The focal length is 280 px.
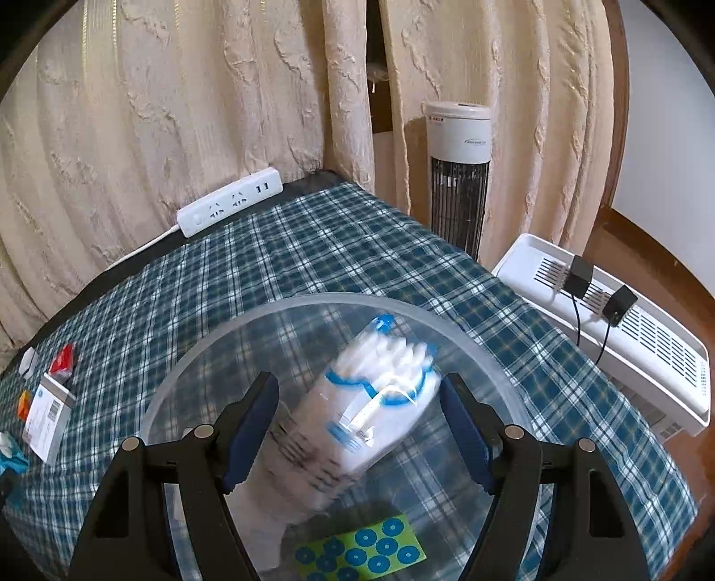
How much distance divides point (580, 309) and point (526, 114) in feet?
1.580

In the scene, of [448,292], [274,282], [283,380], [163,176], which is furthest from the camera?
[163,176]

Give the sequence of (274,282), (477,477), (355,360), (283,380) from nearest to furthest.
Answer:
(477,477) → (355,360) → (283,380) → (274,282)

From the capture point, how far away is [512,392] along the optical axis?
120 mm

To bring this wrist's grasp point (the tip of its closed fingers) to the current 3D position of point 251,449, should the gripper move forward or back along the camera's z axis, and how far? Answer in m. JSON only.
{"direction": "back", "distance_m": 0.055}

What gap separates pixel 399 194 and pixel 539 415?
45.6cm

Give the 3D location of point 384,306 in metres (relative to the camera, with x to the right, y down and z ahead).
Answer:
(0.017, 0.002, 0.173)

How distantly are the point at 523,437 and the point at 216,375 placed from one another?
0.199m

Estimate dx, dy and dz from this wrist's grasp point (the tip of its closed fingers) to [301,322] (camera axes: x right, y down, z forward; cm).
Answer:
(-3.9, -2.3, 5.8)

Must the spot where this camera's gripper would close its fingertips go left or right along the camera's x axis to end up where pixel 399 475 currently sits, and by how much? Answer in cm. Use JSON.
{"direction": "right", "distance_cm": 2.2}

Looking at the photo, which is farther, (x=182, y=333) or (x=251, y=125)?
(x=251, y=125)

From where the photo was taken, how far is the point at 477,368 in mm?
136

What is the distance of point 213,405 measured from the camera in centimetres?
17.0

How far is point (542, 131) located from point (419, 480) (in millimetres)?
746

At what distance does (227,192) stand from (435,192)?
0.370 meters

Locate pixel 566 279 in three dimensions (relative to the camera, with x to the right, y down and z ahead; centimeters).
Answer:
(33.8, -3.7, 35.0)

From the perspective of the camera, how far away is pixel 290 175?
444mm

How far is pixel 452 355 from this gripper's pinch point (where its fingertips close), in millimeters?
57

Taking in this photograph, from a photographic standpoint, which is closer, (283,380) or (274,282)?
(283,380)

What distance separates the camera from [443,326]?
0.156 meters

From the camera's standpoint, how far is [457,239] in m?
0.545

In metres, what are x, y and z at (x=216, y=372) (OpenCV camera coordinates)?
(-0.105, 0.052, 0.182)

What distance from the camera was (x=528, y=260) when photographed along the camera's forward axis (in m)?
0.419

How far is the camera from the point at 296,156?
1.383 ft

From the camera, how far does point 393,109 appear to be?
1.244ft

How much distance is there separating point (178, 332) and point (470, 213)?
53.1 cm

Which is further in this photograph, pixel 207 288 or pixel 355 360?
pixel 207 288
